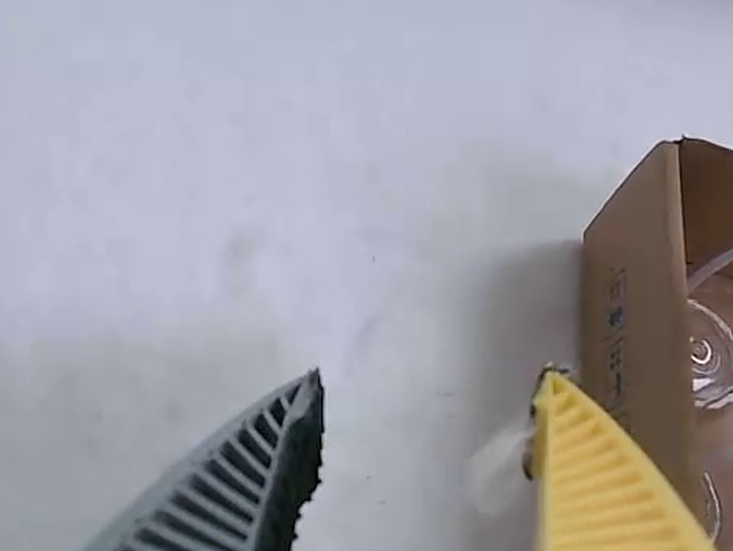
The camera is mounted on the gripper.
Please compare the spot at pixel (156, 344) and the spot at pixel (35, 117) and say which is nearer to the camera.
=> The closer one is the spot at pixel (156, 344).
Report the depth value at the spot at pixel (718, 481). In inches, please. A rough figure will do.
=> About 8 inches from the camera.
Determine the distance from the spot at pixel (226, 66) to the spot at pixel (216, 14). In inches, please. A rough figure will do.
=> About 1 inch, straight-line.
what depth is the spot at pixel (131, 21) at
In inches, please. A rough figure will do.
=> 10 inches.
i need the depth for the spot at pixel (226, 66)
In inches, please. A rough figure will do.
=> Approximately 10 inches.
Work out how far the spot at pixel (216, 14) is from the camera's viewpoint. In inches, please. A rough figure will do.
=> Somewhere near 11 inches.
